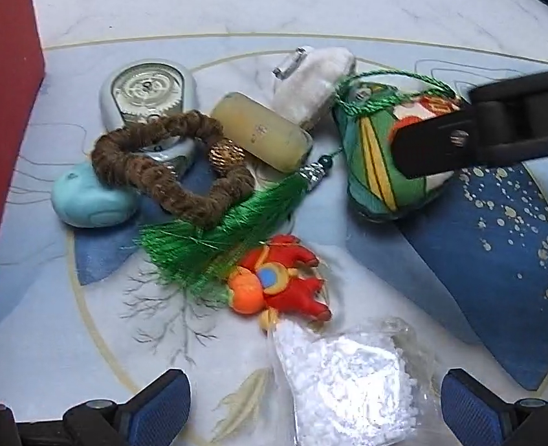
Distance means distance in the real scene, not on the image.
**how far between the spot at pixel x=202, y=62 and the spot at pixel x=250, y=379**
around 7 in

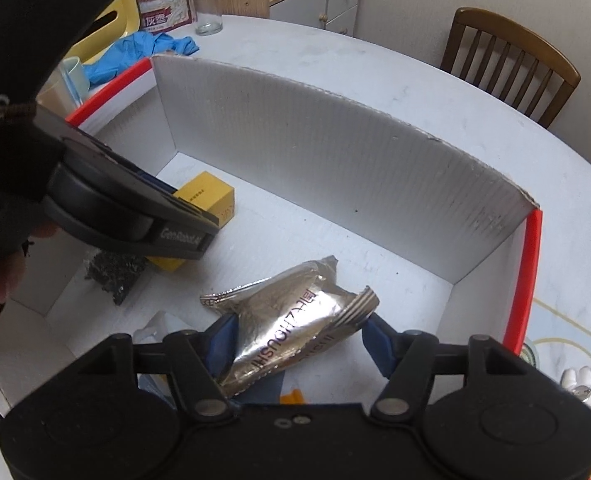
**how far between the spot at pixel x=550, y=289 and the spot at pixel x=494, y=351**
around 9 in

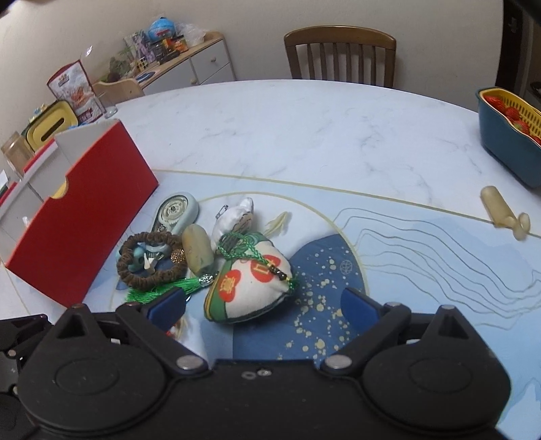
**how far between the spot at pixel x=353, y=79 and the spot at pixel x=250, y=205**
around 39 in

